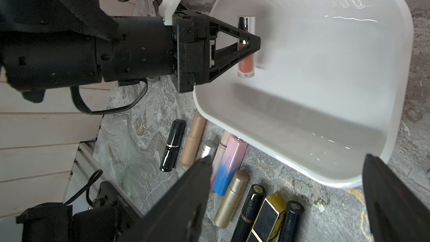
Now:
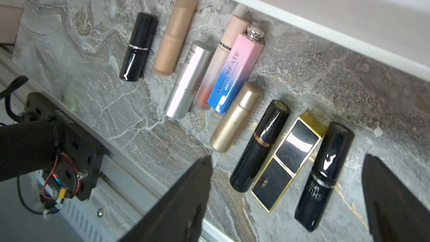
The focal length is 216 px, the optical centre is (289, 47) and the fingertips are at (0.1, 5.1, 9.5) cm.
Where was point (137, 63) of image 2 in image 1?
[171, 157]
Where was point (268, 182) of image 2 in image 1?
out of view
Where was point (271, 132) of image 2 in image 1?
[251, 211]
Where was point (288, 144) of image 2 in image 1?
[260, 221]
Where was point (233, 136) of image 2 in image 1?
[230, 214]
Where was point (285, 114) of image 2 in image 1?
[261, 196]
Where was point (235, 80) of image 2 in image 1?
[229, 171]
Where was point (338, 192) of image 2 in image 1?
out of view
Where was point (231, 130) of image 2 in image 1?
[227, 210]
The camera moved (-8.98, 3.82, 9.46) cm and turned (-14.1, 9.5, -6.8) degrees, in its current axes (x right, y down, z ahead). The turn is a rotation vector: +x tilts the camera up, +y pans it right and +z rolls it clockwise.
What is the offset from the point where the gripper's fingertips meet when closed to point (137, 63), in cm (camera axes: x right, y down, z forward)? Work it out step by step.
In image 1: (171, 157)
Lens distortion: small, but non-square pixels can throw off triangulation
Estimated depth ≈ 25.4 cm
Right of the camera ≈ -17.9 cm
Down from the camera ≈ 1.7 cm
Offset = (right, down, depth) − fingertips = (-17.9, 1.7, 25.4) − (0.1, 5.1, 9.5) = (-18.0, -3.4, 15.9) cm
Between the fingers? no
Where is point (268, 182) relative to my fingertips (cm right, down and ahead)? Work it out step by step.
In image 1: out of view, so can't triangulate
Estimated depth ≈ 17.2 cm
Right of the camera ≈ -1.7 cm
Down from the camera ≈ 10.1 cm
Offset = (right, down, depth) − fingertips = (-1.7, 10.1, 17.2) − (0.1, 5.1, 9.5) = (-1.8, 5.0, 7.7) cm
Between the fingers? no
